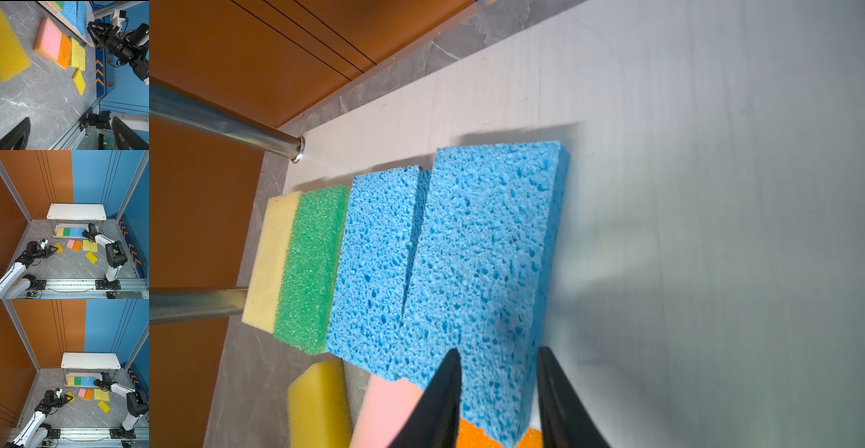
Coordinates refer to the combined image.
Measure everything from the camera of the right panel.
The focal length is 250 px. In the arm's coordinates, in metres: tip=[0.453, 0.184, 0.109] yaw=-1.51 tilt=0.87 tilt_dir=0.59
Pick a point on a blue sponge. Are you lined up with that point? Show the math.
Blue sponge: pixel (486, 252)
Where the gripper would land if it went straight down: (510, 353)
Gap right in the picture: about -0.013 m
Gap up in the picture: about 0.040 m
Picture right, in the arm's axes = (cos(yaw), sin(yaw)) = (cos(-1.51), sin(-1.51)) = (0.061, -0.998)
Picture up, in the arm's axes = (-sin(yaw), cos(yaw)) = (0.998, 0.061)
Move = gap right * picture right + gap up * picture up = -0.013 * (0.061, -0.998) + 0.040 * (0.998, 0.061) = (0.039, 0.015) m
Goal = tip + move = (0.453, 0.184) + (0.039, 0.015) = (0.492, 0.199) m
Length of the move = sqrt(0.039^2 + 0.015^2) = 0.042 m
Lined up (within 0.02 m)? 0.042 >= 0.02, so no
